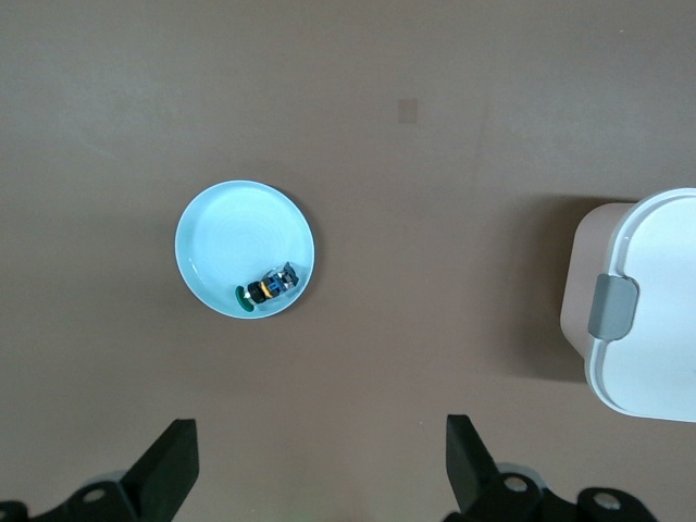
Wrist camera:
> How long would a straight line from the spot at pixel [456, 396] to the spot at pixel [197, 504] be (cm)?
About 43.9cm
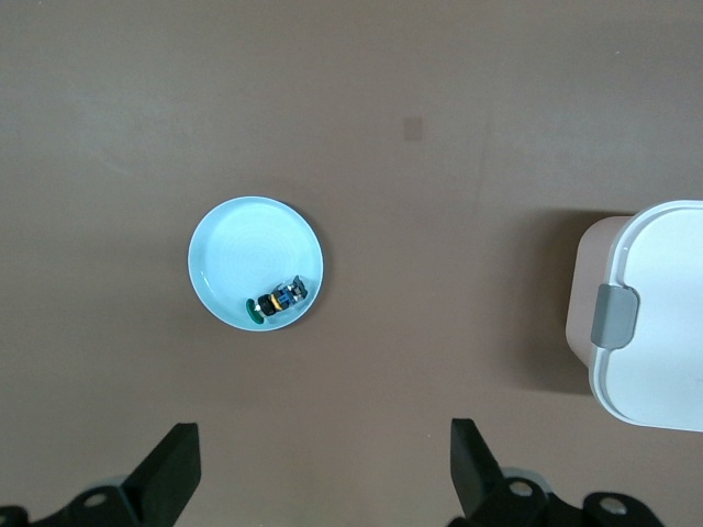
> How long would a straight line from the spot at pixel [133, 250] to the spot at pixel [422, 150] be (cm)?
About 42.1cm
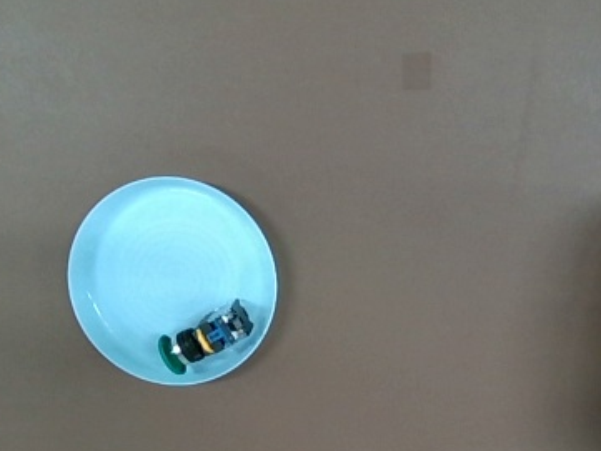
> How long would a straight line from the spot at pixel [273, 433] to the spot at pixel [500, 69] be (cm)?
About 37.5cm
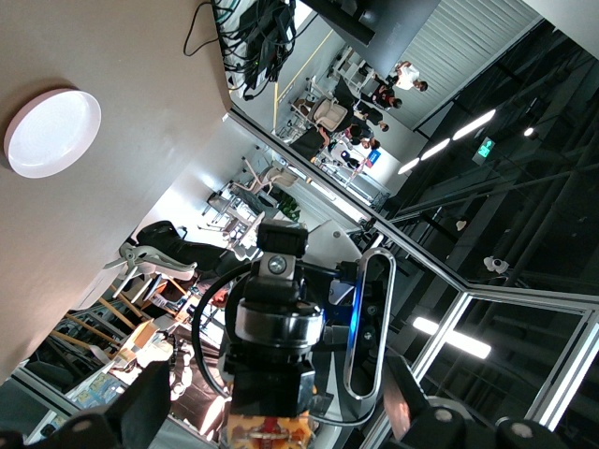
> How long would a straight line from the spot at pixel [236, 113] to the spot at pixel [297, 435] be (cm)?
About 123.3cm
